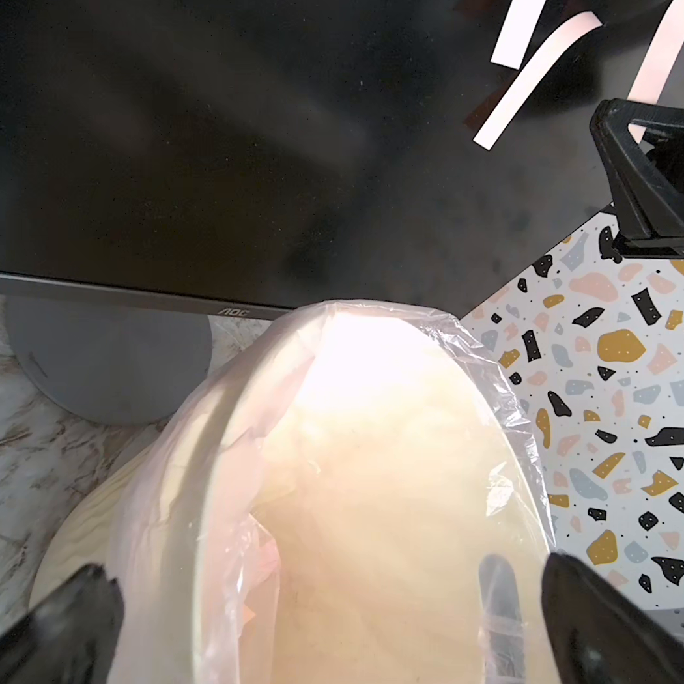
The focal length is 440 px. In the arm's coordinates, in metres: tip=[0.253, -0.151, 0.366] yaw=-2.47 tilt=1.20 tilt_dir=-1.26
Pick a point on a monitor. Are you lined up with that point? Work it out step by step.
Monitor: at (53, 96)
Spot straight below the gripper: (215, 594)
Offset right in the image ≈ -0.088 m
Offset up in the image ≈ 0.142 m
Image right, in the arm's axes = (cos(yaw), sin(yaw)) = (cos(-2.47), sin(-2.47)) = (-0.783, -0.622)
Image up, in the arm's axes = (-sin(yaw), cos(yaw)) = (0.622, -0.783)
Move = offset right · image right + offset up · image up = -0.088 · (-0.783, -0.622) + 0.142 · (0.622, -0.783) = (0.157, -0.056) m
Goal = tip + move = (0.253, -0.151) + (0.157, -0.056) = (0.410, -0.207) m
Length of the move = √(0.157² + (-0.056)²) = 0.167 m
Lined up (within 0.02 m)? 0.167 ≥ 0.02, so no
